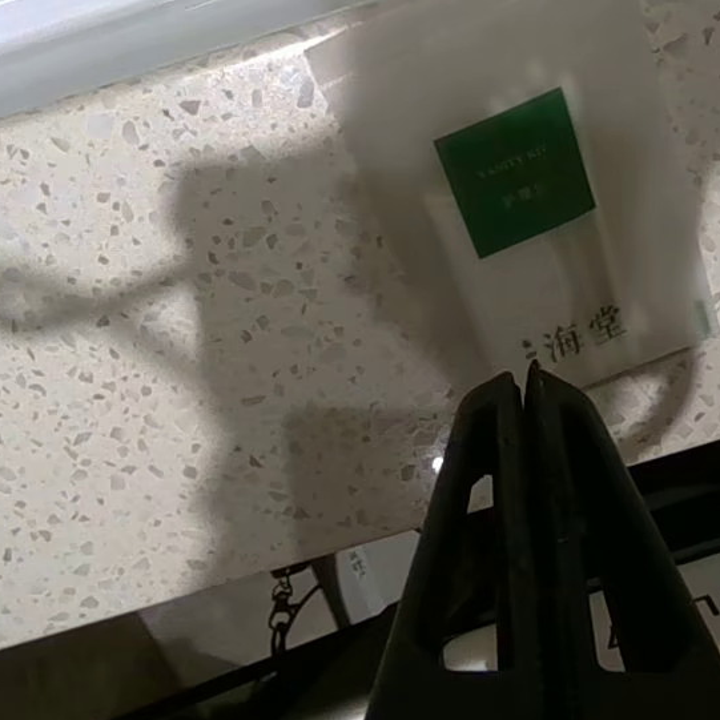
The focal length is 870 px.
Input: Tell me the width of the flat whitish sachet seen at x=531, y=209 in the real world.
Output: About 29 mm
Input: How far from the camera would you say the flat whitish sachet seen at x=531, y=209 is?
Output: About 192 mm
